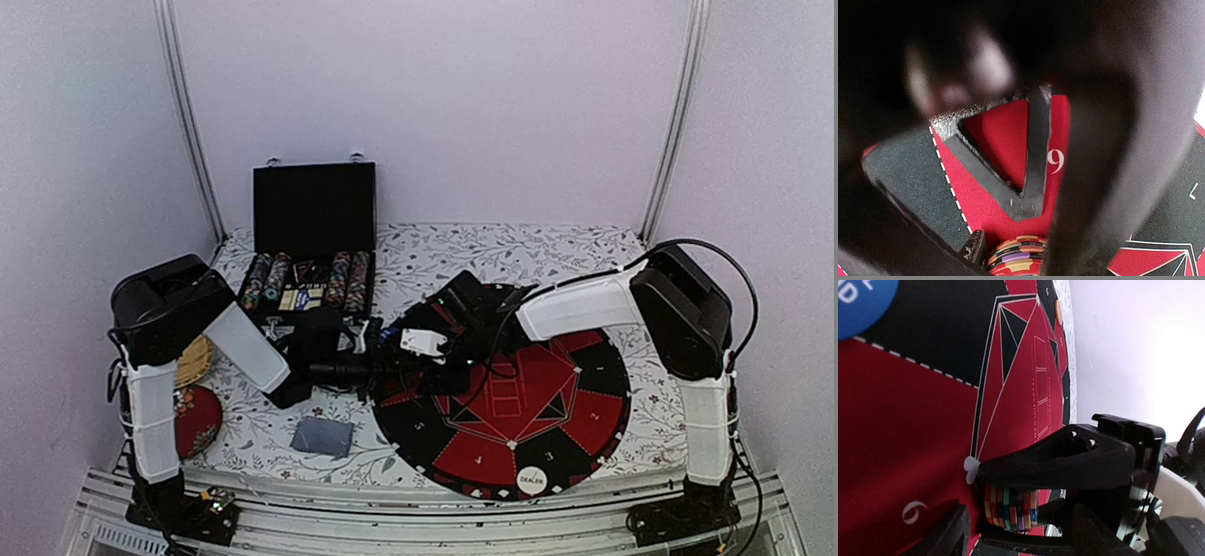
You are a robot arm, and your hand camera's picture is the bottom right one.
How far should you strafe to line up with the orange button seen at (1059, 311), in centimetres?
Roughly 7.1 cm right for the orange button seen at (1059, 311).

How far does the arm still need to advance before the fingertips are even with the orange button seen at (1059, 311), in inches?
Still 12.1 in.

